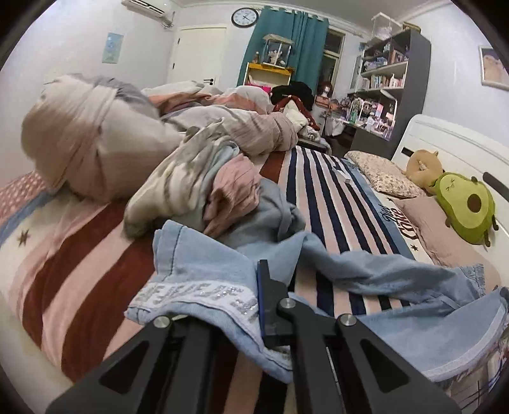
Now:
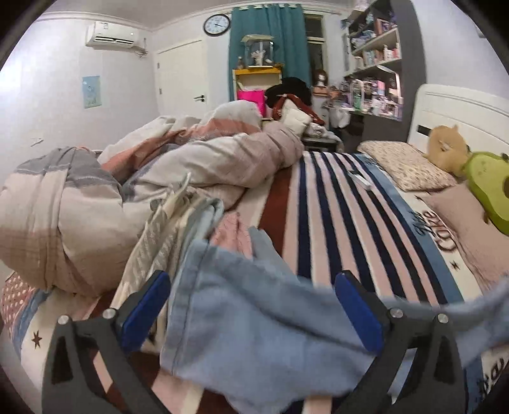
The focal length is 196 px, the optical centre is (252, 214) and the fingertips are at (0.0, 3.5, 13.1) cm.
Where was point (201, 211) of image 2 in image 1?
[226, 145]
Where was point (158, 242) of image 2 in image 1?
[200, 147]
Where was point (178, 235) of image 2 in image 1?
[213, 149]
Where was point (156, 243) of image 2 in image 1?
[199, 147]
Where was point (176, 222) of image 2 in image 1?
[212, 140]
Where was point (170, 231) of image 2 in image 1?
[209, 143]
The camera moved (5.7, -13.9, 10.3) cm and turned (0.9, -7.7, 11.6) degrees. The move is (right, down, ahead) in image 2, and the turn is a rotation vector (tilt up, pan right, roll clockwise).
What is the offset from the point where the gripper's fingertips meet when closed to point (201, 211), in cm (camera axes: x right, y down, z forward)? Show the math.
Match in image 1: (226, 145)
Lens distortion: too large to triangulate
Depth by eye ~ 32.6 cm
Right of the camera ~ -8.8 cm
Down from the camera ~ -0.4 cm
Offset = (right, down, depth) - fingertips = (-8.8, -0.4, 32.6) - (0.0, 3.5, 13.1) = (-8.8, -3.9, 19.5) cm
Would the fingertips close on that exact spot? no
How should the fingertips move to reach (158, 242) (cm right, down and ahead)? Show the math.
Match in image 1: (200, 147)
Lens distortion: too large to triangulate
Depth by eye ~ 23.3 cm
Right of the camera ~ -12.3 cm
Down from the camera ~ 3.7 cm
Offset = (right, down, depth) - fingertips = (-12.3, 3.7, 23.3) - (0.0, 3.5, 13.1) = (-12.3, 0.2, 10.2) cm
Would the fingertips close on that exact spot? no
